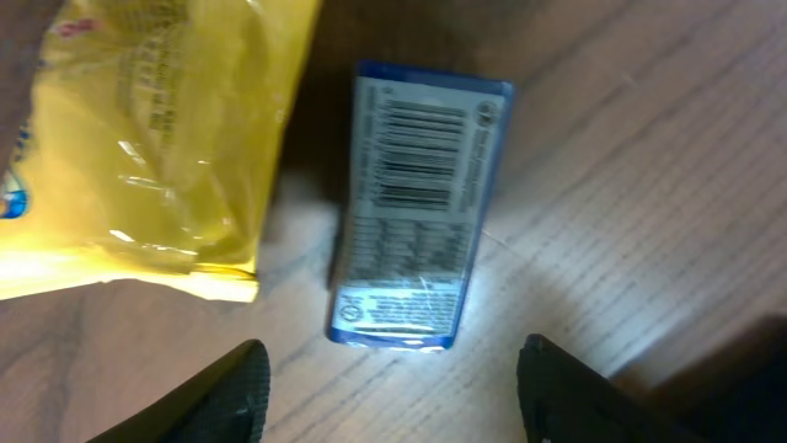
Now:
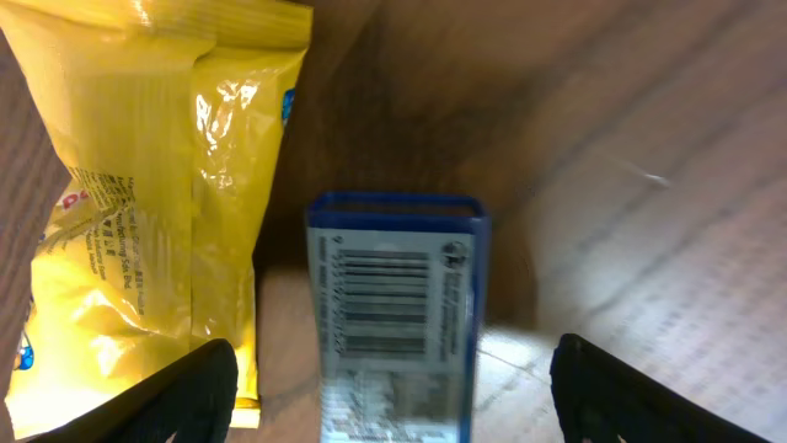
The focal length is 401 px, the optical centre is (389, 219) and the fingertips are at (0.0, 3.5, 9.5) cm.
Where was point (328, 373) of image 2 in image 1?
[361, 221]
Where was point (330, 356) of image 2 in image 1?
[364, 204]
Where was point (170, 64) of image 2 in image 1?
out of view
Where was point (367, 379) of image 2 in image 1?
[394, 228]
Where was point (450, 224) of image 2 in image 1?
[487, 86]
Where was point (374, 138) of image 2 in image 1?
[403, 13]
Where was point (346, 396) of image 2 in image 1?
[373, 245]
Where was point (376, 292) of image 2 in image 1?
[416, 143]
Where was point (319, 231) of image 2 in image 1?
[369, 81]
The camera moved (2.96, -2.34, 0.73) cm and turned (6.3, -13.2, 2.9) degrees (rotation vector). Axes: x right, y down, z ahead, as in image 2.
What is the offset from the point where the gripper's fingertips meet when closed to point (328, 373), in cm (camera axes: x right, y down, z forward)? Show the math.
Same point in image 1: (361, 221)
Lens distortion: small
With the camera's turn undone = (361, 221) rotated by (-6.3, 13.2, -2.9) degrees = (455, 265)
Shift in x = 455 - 328 = 127 px
Pixels from centre = 455 - 389 = 66 px
Depth = (focal length * move right - pixels from centre * move ahead) / shift = (401 * 2.96 - 66 * 0.73) / 127 = (1186.96 - 48.18) / 127 = 1138.78 / 127 = 9.0 cm
Right of the camera = (x - centre x) * depth / focal length = (328 - 389) * 9.0 / 401 = -1.4 cm
Down from the camera = (y - centre y) * depth / focal length = (373 - 219) * 9.0 / 401 = 3.5 cm
From the fingertips = (right, down, depth) - fingertips = (-1.4, 3.5, 9.0) - (0.0, 3.5, 9.5) = (-1.4, 0.0, -0.5) cm
Between the fingers? yes
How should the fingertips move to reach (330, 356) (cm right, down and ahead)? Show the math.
Same point in image 1: (364, 204)
Lens distortion: small
With the camera's turn undone = (364, 204) rotated by (-6.3, 13.2, -2.9) degrees = (458, 247)
Shift in x = 458 - 330 = 128 px
Pixels from centre = 458 - 389 = 69 px
Depth = (focal length * move right - pixels from centre * move ahead) / shift = (401 * 2.96 - 69 * 0.73) / 128 = (1186.96 - 50.37) / 128 = 1136.59 / 128 = 8.9 cm
Right of the camera = (x - centre x) * depth / focal length = (330 - 389) * 8.9 / 401 = -1.3 cm
Down from the camera = (y - centre y) * depth / focal length = (356 - 219) * 8.9 / 401 = 3.0 cm
From the fingertips = (right, down, depth) - fingertips = (-1.3, 3.0, 8.9) - (0.0, 3.5, 9.5) = (-1.3, -0.5, -0.6) cm
Between the fingers? yes
